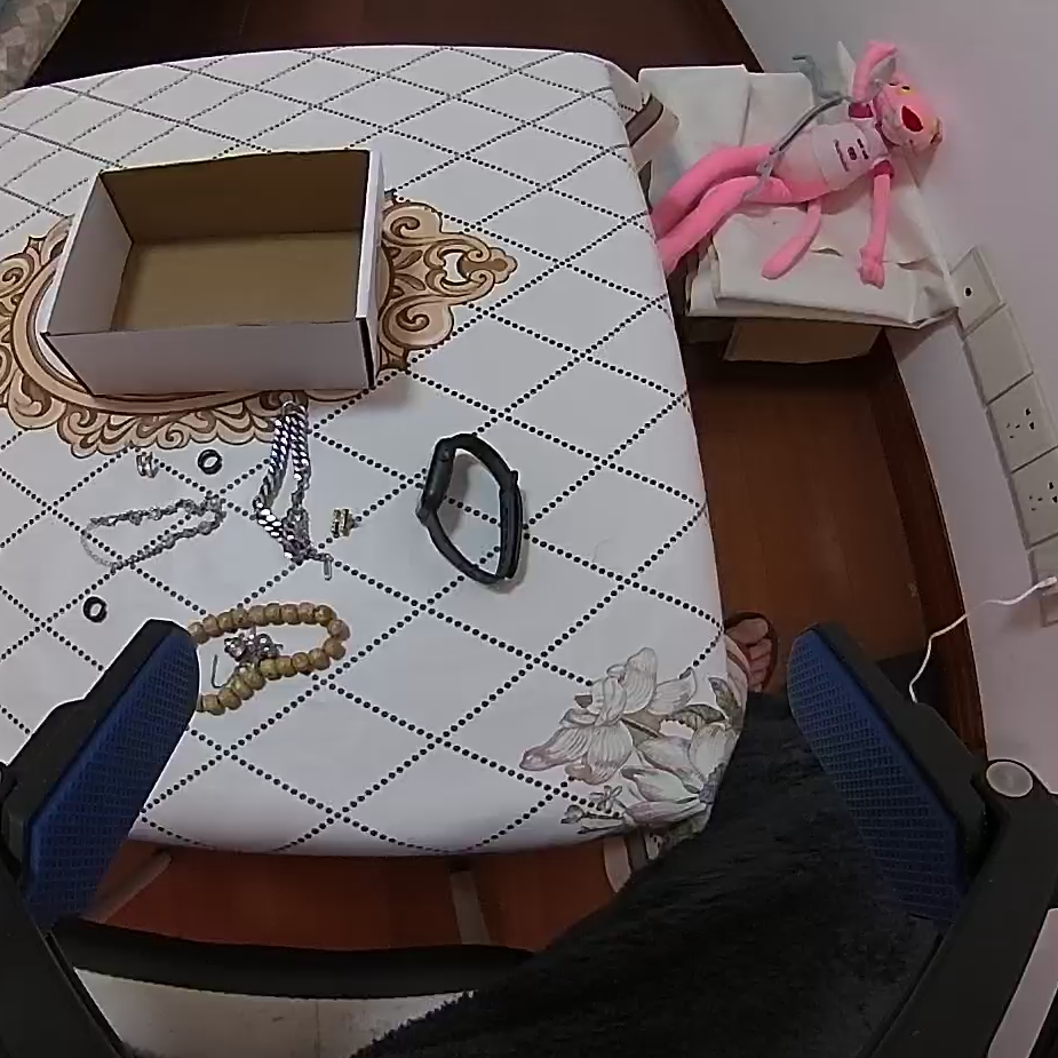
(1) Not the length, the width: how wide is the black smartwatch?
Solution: About 2.1 inches.
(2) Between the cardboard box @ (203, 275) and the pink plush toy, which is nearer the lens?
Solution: The cardboard box.
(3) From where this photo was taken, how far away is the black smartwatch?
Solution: About 14.6 inches.
